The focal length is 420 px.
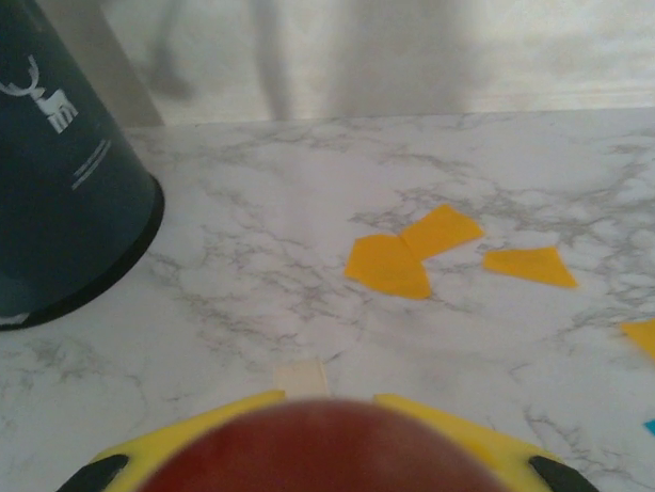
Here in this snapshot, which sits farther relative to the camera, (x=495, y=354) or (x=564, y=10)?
(x=564, y=10)

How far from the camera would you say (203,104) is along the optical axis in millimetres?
539

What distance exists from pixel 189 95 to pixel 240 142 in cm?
9.3

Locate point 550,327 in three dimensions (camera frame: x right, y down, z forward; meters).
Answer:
(0.157, 0.057, 0.293)

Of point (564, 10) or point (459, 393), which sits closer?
point (459, 393)

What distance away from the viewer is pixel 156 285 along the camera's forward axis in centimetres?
38.7

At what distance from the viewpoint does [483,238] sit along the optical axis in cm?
35.5

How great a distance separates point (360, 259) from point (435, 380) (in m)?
0.121

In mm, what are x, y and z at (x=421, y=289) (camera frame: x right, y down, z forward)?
(75, 35, 333)

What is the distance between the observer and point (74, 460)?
292 millimetres

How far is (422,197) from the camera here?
0.399 metres

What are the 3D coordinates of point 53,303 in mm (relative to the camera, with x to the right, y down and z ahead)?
(-247, 52, 375)

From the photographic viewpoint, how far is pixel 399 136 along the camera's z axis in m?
0.468

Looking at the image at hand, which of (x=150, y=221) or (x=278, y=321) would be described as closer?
(x=278, y=321)

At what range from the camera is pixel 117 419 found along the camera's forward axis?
0.306 metres

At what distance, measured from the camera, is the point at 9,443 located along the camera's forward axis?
0.309m

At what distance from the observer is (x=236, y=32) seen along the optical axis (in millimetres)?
453

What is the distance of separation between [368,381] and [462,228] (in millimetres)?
159

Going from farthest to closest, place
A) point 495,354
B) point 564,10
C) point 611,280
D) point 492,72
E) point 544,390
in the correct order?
point 492,72
point 564,10
point 611,280
point 495,354
point 544,390

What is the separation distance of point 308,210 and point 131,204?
0.564ft

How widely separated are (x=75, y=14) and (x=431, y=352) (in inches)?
20.59

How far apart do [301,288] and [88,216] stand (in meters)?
0.196

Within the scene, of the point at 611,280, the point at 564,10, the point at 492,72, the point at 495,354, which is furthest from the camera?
the point at 492,72
